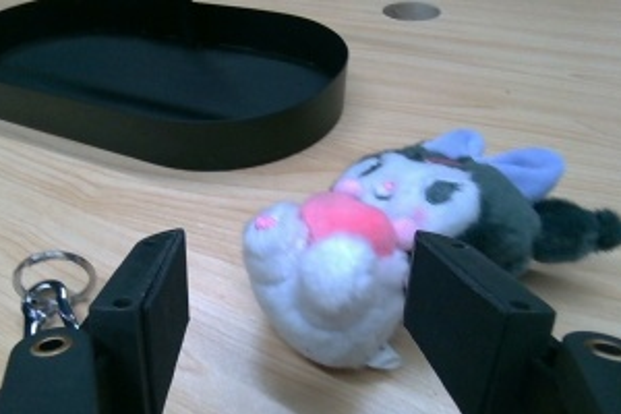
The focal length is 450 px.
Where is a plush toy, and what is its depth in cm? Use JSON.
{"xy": [326, 247], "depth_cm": 13.3}
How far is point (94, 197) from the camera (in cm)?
23.3
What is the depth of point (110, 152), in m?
0.260
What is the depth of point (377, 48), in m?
0.344
